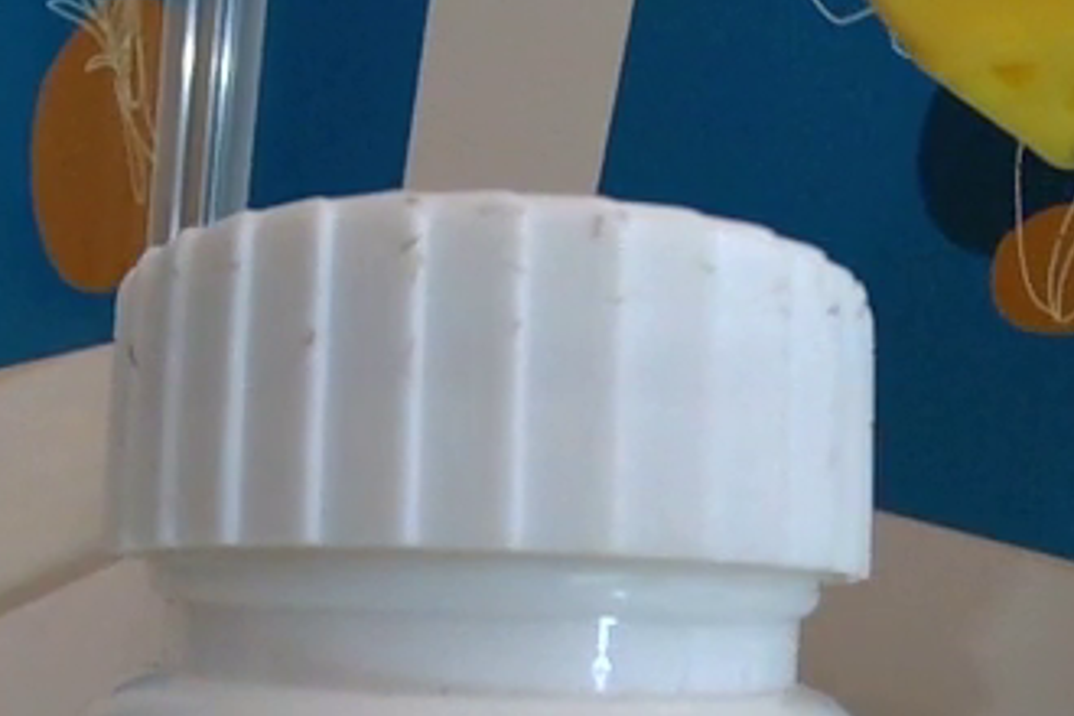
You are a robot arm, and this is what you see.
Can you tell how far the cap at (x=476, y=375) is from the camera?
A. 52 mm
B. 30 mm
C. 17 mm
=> A.
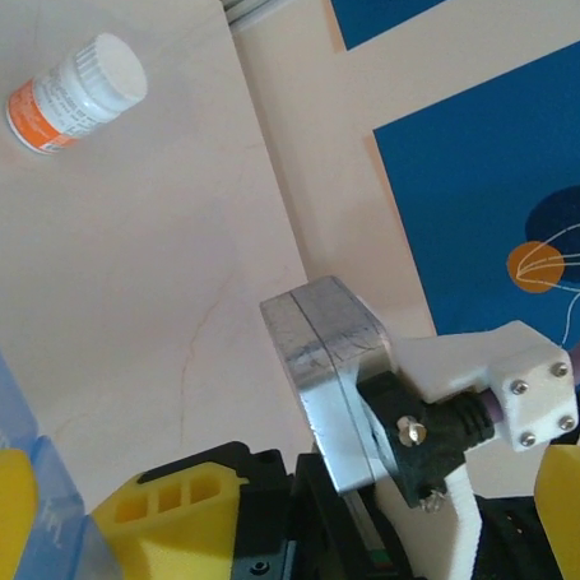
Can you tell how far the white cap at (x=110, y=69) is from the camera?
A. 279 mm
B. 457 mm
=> A.
